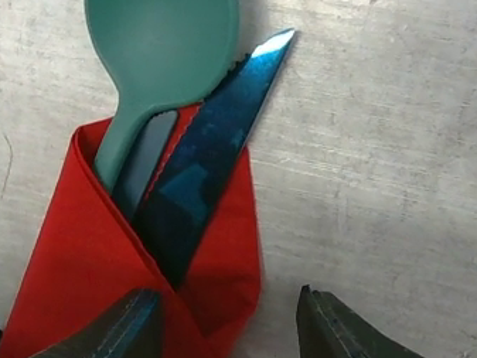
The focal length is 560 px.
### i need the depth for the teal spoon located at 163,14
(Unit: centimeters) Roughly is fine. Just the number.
13

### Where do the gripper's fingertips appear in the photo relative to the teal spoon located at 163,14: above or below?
below

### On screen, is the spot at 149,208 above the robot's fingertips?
yes

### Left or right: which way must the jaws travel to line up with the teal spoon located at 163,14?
left

